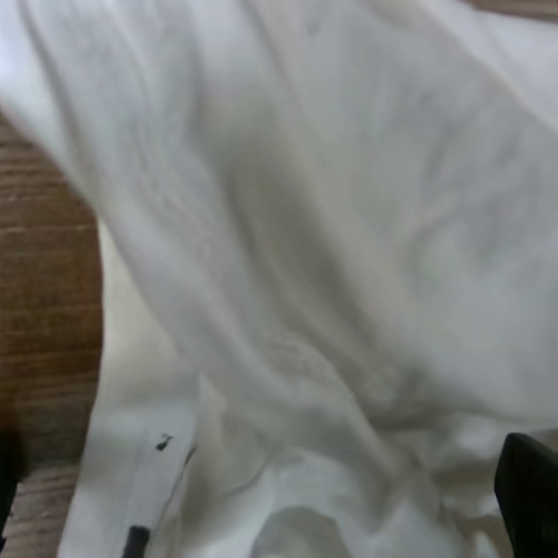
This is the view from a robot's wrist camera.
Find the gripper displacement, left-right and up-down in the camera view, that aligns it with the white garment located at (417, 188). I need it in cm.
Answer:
right by 3.3 and up by 4.4
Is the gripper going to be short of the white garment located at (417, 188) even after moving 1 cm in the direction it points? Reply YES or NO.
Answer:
YES
